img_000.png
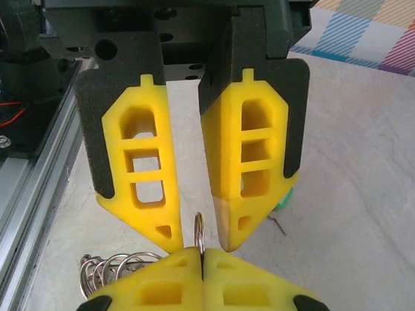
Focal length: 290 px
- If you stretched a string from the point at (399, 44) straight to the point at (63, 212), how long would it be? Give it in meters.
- roughly 0.763 m
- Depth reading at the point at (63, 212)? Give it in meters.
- roughly 0.272 m
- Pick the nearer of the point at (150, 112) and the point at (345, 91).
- the point at (150, 112)
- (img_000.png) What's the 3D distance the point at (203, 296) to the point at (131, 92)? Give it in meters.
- roughly 0.058 m
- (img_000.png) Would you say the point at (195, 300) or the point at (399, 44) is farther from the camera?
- the point at (399, 44)
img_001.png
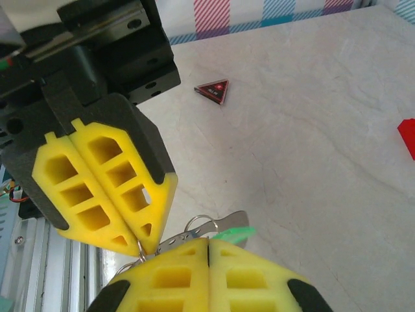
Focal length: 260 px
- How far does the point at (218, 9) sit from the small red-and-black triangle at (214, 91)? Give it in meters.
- roughly 0.269 m
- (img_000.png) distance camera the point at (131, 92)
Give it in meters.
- roughly 0.086 m
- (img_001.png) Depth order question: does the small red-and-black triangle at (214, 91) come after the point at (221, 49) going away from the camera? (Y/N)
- N
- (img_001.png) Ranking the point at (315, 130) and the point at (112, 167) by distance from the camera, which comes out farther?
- the point at (315, 130)
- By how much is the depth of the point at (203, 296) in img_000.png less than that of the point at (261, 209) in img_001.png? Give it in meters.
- 0.266 m
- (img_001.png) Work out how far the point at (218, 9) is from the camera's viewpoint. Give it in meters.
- roughly 0.601 m
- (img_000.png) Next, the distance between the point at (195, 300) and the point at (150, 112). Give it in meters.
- roughly 0.054 m
